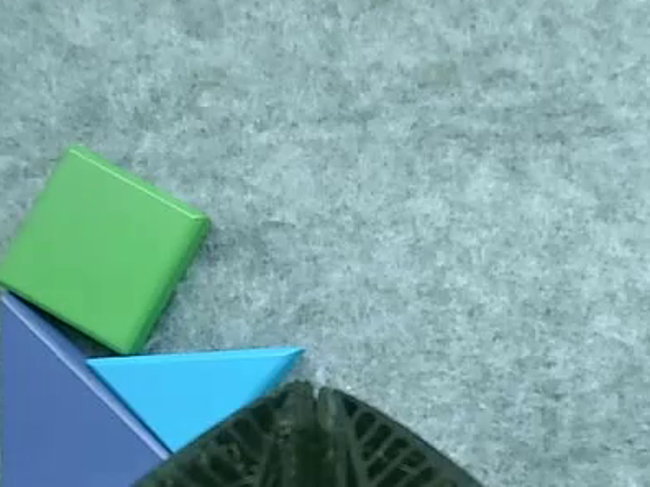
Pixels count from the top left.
Report the depth value at the light blue triangle seen at <197, 381>. Reply in plain English.
It's 15.6 cm away.
Checking: how far is point <588, 445> from my camera right now? Reply in plain English.
15.5 cm, roughly.
Distance from camera to point <186, 284>: does it exceed 10 cm? (yes/no)
yes
